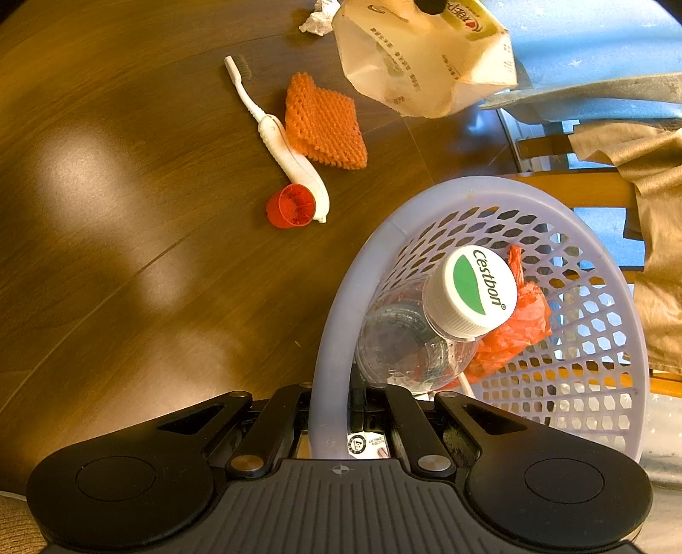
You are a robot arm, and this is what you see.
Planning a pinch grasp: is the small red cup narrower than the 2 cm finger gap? nope
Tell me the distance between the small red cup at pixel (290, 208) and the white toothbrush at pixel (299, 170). about 3.8 cm
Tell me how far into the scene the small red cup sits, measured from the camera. about 28.4 cm
